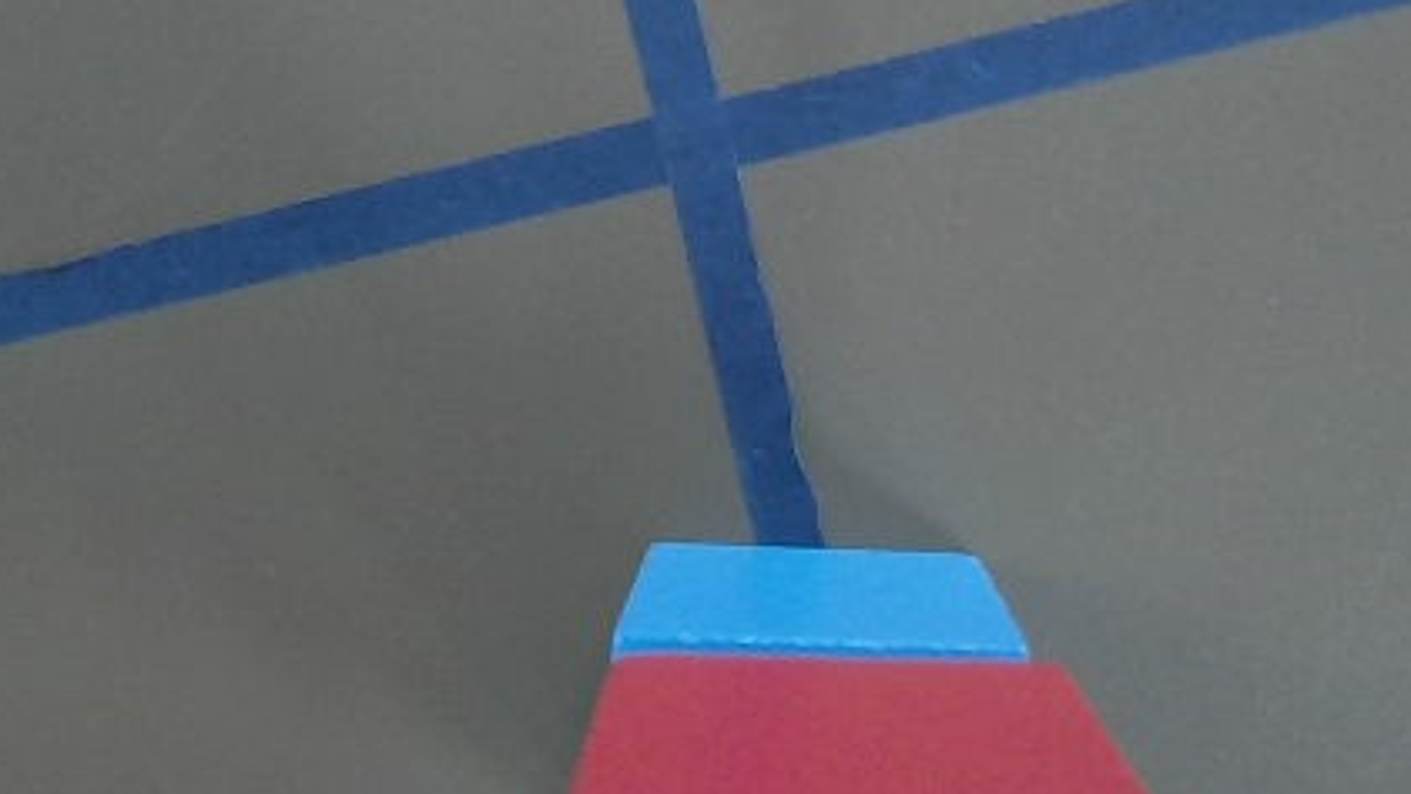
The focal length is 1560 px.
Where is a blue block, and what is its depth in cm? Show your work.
Location: (705, 598)
Edge pixels: (628, 601), (1003, 601)
Size in pixels = 1003 − 628 = 375 px
Real size ≈ 4.8 cm
Depth = focal length × real size / size in pixels = 1560 × 4.8 / 375 = 20.0 cm
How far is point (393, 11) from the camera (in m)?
0.226
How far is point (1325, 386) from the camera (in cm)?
22.4
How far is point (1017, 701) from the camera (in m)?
0.157
